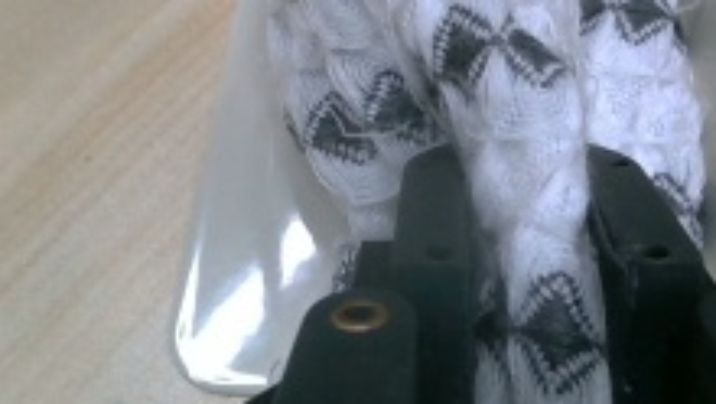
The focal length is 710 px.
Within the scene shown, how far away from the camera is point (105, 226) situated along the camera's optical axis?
12.5cm

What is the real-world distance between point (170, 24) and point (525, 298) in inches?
3.75

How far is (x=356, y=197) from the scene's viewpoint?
0.356ft

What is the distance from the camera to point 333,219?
0.353 ft

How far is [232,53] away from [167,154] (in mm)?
24

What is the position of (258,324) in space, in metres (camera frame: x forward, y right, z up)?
(0.118, -0.016, -0.020)

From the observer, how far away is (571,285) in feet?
0.26

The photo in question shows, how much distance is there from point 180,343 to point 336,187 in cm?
3.5

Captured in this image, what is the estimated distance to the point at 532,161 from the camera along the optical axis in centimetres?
8.6

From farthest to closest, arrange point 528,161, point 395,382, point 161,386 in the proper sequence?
1. point 161,386
2. point 528,161
3. point 395,382

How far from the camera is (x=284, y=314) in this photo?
11.9 cm

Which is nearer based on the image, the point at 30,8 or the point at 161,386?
the point at 161,386

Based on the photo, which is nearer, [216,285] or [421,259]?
[421,259]

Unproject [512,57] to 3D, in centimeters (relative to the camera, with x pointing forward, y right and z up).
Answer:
(8.8, 2.0, 1.9)

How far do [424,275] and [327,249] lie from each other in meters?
0.03

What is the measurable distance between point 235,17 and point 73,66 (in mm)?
31

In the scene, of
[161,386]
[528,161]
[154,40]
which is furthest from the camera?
[154,40]

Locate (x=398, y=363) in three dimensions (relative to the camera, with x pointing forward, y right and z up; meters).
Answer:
(0.065, 0.004, -0.014)

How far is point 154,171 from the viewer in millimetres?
129

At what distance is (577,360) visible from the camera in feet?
0.26

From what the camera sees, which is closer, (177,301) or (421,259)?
(421,259)

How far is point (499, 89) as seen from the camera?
8.8cm
